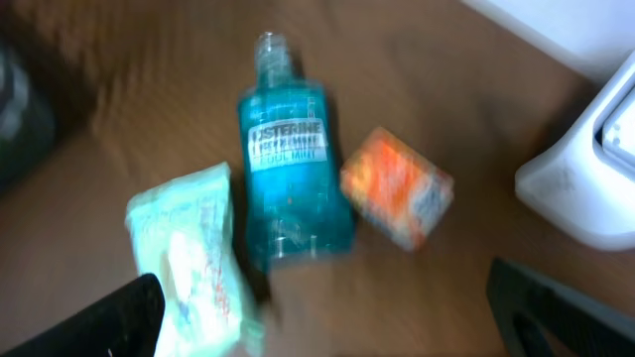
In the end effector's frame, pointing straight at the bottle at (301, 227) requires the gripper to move down.
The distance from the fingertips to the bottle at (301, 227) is 13.2 centimetres.
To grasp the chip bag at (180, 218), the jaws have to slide left.
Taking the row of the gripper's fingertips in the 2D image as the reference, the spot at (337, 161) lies above it.
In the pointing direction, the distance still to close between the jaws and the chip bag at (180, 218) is 12.4 centimetres.
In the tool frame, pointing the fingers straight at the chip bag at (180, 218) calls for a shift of 9.7 centimetres to the left and 5.1 centimetres down.
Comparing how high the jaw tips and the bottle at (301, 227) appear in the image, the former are lower.
